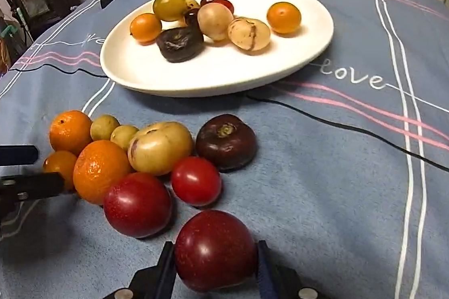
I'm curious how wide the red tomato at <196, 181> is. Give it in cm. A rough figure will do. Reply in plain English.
In reality, the red tomato at <196, 181> is 3 cm wide.
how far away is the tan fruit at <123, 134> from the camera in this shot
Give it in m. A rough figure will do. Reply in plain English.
Along the camera's viewing axis, the tan fruit at <123, 134> is 0.18 m out.
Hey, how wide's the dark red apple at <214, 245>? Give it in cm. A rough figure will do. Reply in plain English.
The real-world width of the dark red apple at <214, 245> is close to 4 cm.
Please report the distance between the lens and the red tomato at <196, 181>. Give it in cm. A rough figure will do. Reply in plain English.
The z-distance from the camera to the red tomato at <196, 181> is 14 cm.
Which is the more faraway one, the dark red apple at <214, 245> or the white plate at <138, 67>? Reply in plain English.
As for the dark red apple at <214, 245> and the white plate at <138, 67>, the farther away is the white plate.
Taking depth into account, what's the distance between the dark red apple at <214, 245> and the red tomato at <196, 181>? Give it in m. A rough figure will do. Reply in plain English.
The vector from the dark red apple at <214, 245> to the red tomato at <196, 181> has a length of 0.05 m.
